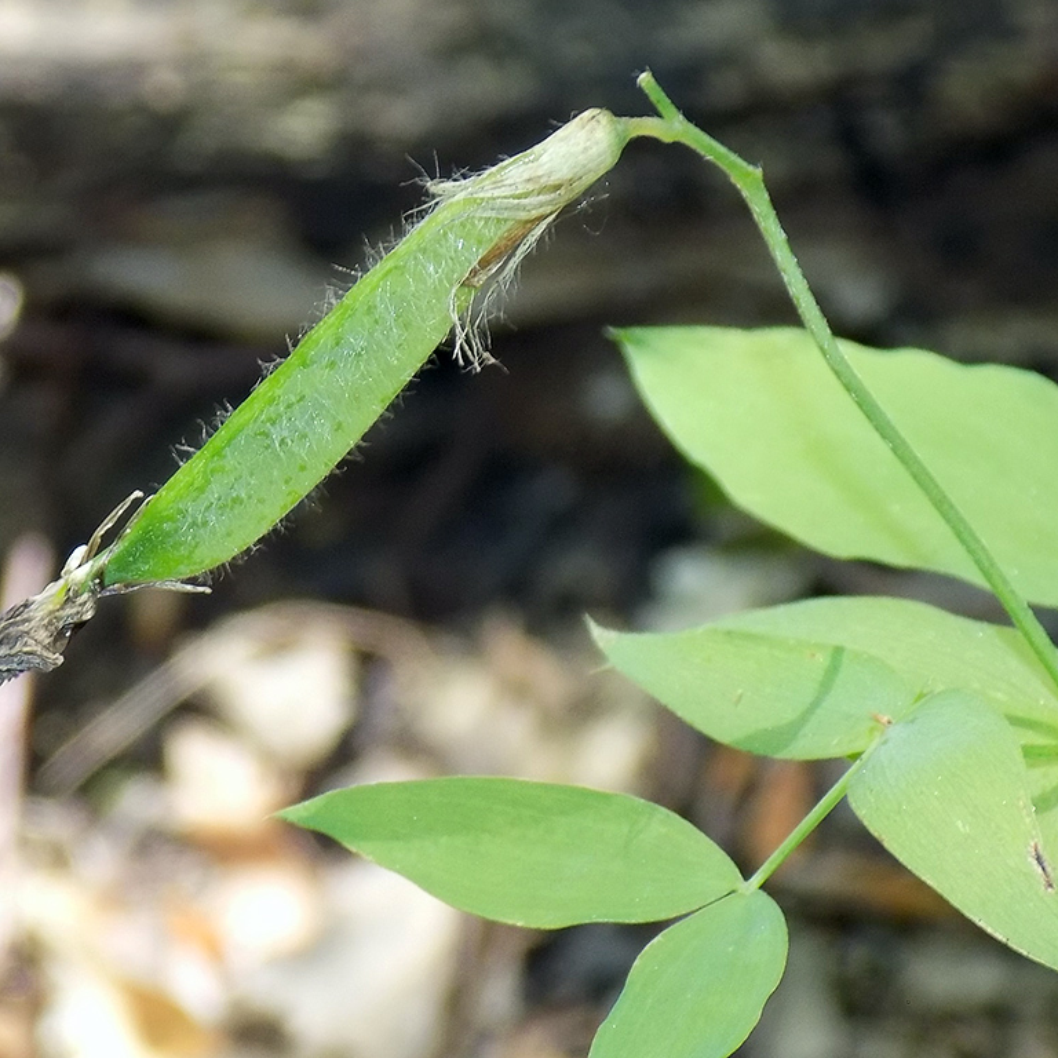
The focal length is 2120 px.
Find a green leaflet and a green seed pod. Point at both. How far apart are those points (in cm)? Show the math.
Green leaflet: pixel (528, 849), depth ≈ 11.8 cm
Green seed pod: pixel (316, 396), depth ≈ 12.0 cm
Gap in the image plane ≈ 2.8 cm
Depth gap = 12.0 − 11.8 = 0.2 cm
Straight-line distance = √(gap in the image plane² + depth gap²) = √(2.8² + 0.2²) = 2.8 cm
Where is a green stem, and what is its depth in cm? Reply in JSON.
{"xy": [803, 827], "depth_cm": 12.0}
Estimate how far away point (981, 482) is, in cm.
13.7
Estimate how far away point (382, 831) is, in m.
0.118
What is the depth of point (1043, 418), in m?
0.138
